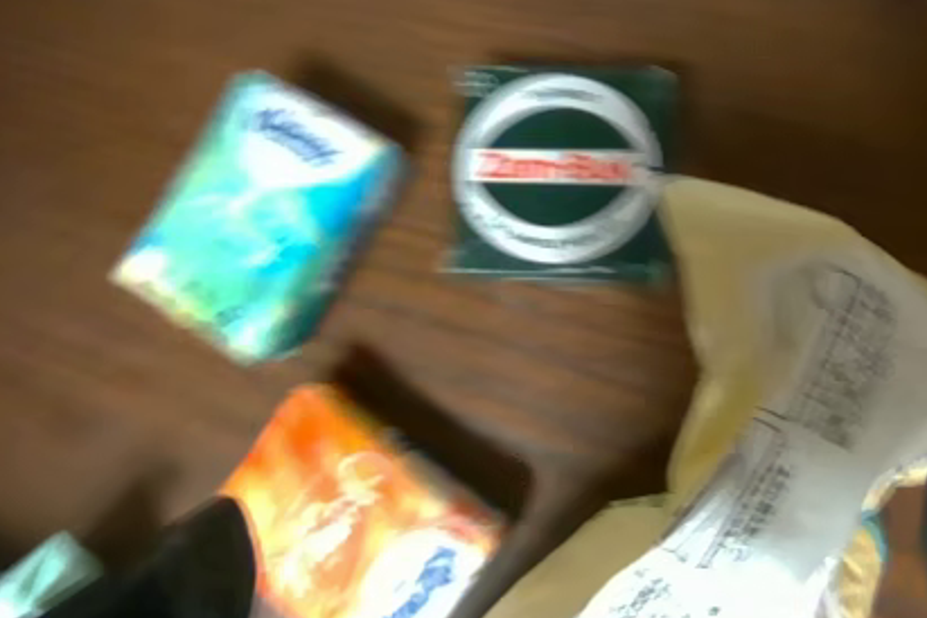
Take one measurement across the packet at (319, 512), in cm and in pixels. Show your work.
True size ~ 7.0 cm
Endpoints: (249, 457), (447, 613)
Apparent size = sqrt((447 - 249)**2 + (613 - 457)**2) = 252 px
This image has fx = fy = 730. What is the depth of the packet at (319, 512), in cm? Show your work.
Distance = focal length * true size / apparent size = 730 * 7.0 / 252 = 20.3 cm
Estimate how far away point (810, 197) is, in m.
0.228
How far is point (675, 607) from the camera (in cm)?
13.4
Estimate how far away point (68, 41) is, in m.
0.256
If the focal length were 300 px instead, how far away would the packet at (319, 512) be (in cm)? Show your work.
Distance = focal length * true size / apparent size = 300 * 7.0 / 252 = 8.3 cm
